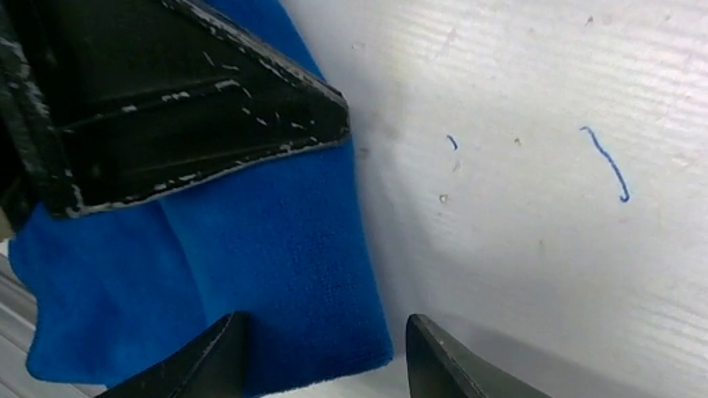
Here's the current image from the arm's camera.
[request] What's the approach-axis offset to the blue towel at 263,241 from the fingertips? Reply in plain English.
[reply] The blue towel at 263,241 is 2.5 cm ahead.
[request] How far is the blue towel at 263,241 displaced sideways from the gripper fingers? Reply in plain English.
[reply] 1.9 cm left, roughly.
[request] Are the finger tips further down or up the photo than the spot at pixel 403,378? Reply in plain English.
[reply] In the photo, the finger tips appear further up.
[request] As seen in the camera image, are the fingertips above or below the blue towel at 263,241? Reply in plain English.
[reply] The fingertips appear below the blue towel at 263,241 in the camera image.
